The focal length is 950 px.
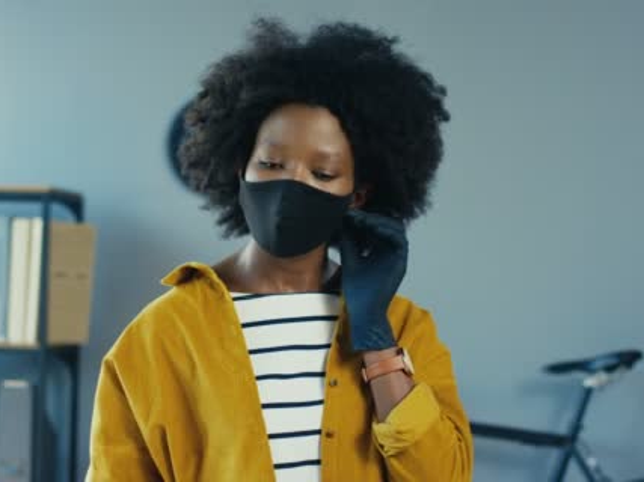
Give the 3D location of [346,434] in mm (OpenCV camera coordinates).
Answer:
(26, 213, 1038)

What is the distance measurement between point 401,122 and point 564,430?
186 centimetres

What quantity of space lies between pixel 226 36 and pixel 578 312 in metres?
1.34

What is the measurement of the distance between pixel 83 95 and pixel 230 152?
6.26ft

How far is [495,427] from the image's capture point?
2.67 metres

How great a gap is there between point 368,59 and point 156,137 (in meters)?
1.85

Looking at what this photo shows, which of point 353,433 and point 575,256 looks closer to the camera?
point 353,433

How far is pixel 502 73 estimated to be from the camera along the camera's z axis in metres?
2.78

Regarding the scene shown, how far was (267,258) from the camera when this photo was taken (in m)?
1.11

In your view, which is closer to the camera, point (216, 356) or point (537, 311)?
point (216, 356)

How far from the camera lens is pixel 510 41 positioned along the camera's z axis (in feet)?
9.14

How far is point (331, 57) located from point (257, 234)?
0.24 meters

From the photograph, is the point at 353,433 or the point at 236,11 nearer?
the point at 353,433

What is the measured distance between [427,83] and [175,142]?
1.80 metres

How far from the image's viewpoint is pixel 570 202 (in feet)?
9.06

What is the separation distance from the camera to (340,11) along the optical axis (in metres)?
2.84

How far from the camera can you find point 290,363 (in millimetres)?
1069

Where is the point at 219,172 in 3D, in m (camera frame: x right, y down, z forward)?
(-0.13, -0.09, 1.20)

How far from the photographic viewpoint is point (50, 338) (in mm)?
2671

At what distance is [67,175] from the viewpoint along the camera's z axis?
9.67 feet

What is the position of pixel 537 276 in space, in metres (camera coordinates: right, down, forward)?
(0.63, 0.10, 2.77)
